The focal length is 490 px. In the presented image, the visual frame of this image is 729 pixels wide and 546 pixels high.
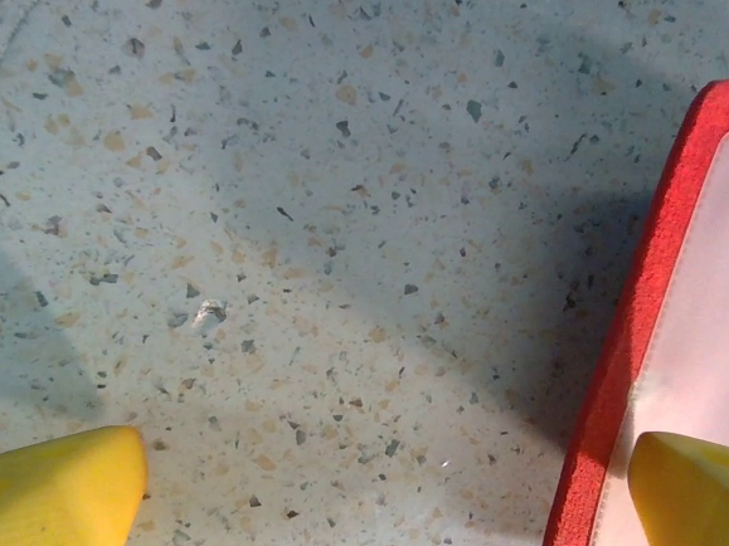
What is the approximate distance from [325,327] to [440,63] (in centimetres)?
6.0

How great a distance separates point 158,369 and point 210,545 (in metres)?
0.040

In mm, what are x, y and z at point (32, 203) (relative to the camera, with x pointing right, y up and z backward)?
(-62, 13, -93)

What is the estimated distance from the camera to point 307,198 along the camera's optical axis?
0.099 metres

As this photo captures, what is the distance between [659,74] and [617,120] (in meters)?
0.014

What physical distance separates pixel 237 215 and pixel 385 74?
0.041 metres

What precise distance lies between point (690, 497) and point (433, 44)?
94 mm

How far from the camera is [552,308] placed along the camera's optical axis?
0.358ft

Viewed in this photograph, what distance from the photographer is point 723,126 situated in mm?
80

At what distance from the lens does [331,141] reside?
0.325 feet

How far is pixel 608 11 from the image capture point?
0.343ft

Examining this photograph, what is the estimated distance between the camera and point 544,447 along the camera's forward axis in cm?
11.2

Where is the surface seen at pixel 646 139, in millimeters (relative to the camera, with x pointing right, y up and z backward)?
(64, 30, -108)

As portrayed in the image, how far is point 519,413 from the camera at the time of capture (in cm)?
11.0

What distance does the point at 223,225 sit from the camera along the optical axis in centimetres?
9.8

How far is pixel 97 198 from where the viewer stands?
94 millimetres

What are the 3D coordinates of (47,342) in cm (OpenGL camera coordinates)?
(-6.1, -1.3, -9.5)

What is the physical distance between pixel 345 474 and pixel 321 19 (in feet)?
0.310
